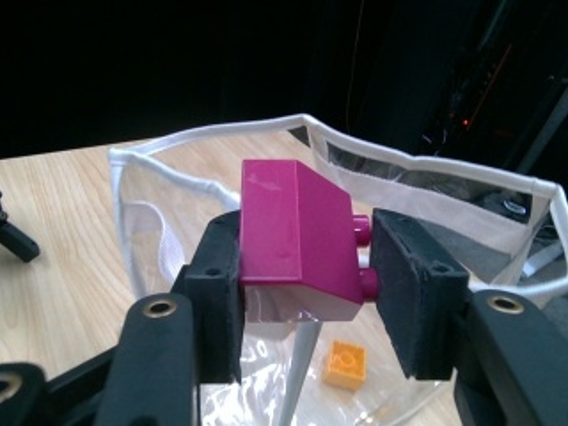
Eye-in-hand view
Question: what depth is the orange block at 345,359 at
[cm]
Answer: 33.7

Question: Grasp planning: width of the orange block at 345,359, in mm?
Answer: 35

